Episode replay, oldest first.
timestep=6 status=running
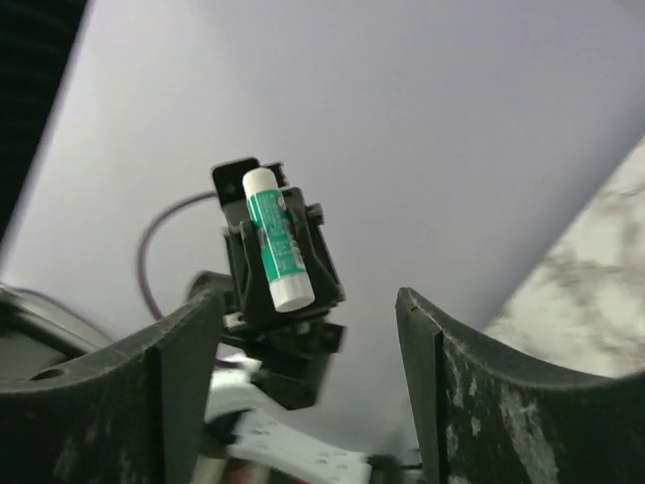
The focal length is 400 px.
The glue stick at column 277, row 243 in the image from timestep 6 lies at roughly 187 mm from the camera.
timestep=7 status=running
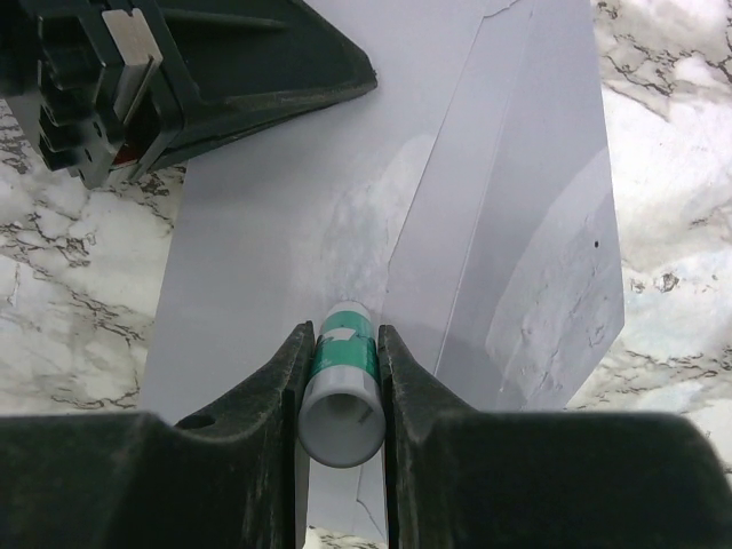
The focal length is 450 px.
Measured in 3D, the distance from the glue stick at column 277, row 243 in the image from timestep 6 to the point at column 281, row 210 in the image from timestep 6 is 19 mm.
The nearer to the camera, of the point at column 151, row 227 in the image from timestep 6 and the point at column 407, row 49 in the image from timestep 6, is the point at column 407, row 49 in the image from timestep 6.
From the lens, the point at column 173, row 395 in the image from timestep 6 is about 98 mm away.
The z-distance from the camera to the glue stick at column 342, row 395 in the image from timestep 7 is 104 mm.
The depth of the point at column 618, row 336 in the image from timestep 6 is 485 mm.
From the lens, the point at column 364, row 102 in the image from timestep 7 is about 166 mm away.
